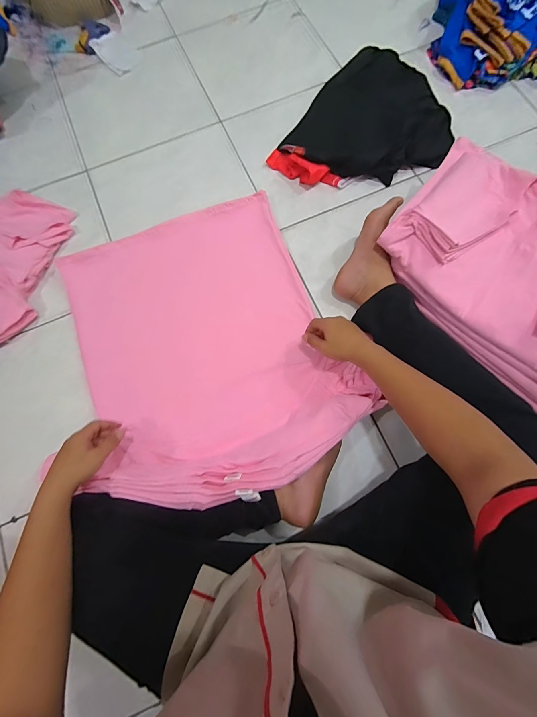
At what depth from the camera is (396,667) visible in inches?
9.42

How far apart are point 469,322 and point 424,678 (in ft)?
2.023

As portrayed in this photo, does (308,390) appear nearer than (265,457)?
No

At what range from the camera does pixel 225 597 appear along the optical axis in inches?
17.37

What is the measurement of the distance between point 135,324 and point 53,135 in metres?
0.666

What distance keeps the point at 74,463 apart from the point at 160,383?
0.248 metres

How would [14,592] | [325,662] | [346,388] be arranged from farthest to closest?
[346,388] > [14,592] > [325,662]

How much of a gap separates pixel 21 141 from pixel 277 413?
1.068 metres

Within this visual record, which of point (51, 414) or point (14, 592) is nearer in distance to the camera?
point (14, 592)

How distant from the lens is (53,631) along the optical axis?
37.3cm

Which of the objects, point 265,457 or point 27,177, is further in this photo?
point 27,177

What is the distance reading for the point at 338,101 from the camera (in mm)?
853

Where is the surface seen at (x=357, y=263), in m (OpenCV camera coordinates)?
(0.197, -0.211, 0.693)

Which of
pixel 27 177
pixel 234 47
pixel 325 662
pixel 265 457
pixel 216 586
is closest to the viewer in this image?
pixel 325 662

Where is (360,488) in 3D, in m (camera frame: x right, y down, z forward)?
(0.188, 0.264, 0.640)

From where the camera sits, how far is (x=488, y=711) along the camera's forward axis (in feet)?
0.593

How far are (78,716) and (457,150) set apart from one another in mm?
1381

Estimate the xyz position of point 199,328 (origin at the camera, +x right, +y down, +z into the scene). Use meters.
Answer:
(-0.167, -0.071, 0.757)

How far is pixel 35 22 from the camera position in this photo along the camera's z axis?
1068 mm

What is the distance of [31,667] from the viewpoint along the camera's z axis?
0.345 metres

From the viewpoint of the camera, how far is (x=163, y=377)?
723mm

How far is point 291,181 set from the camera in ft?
2.695

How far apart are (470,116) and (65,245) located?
45.74 inches
